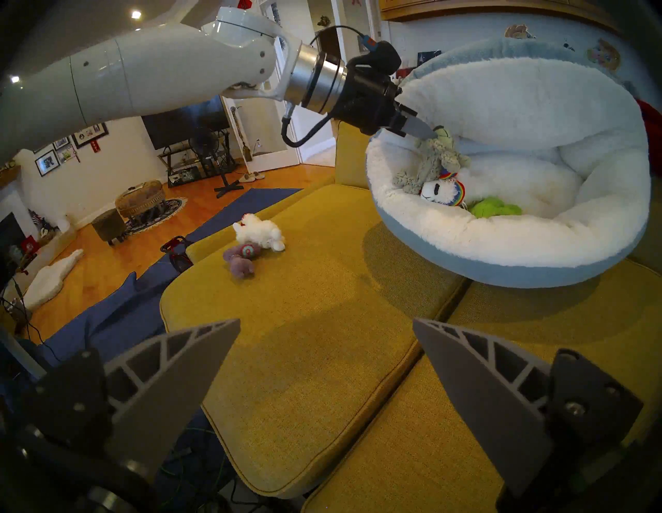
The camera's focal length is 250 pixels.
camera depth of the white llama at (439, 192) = 15.1 inches
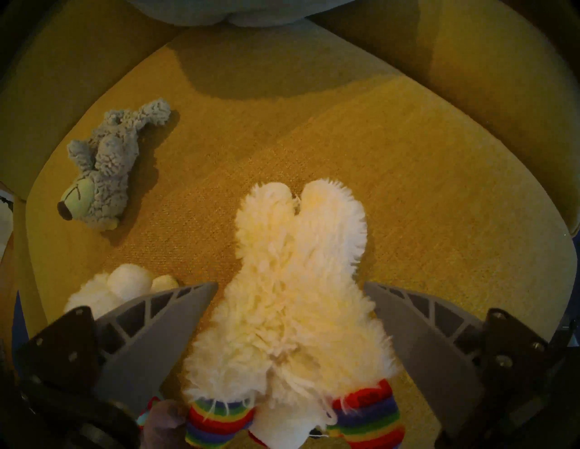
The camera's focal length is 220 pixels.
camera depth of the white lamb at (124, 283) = 4.7 inches
